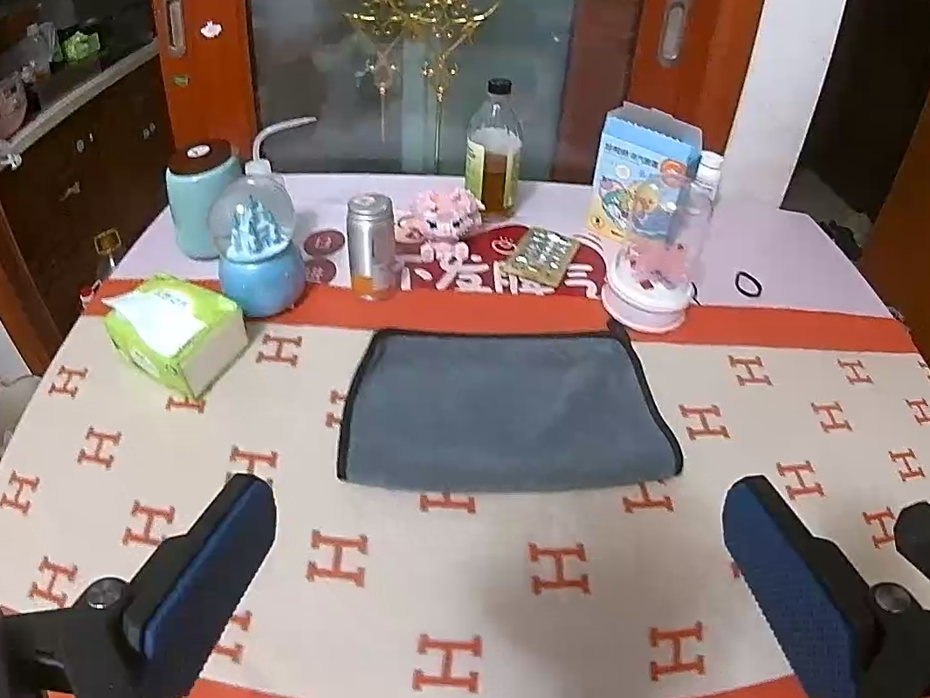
### If the image's left-right axis were kept as is, which side of the bottle located at (494, 132) would the blue snow globe be on: right or left?
left

### Would the bottle located at (494, 132) need a longer hook than the green tissue pack to pull it in to the camera?
yes

### A horizontal scan of the image sees the bottle located at (494, 132) before the green tissue pack. At which edge, left or right, does the scan finish?
left

### Assuming identical actual sizes, which would cover fewer pixels: the bottle located at (494, 132) or the green tissue pack?
the bottle

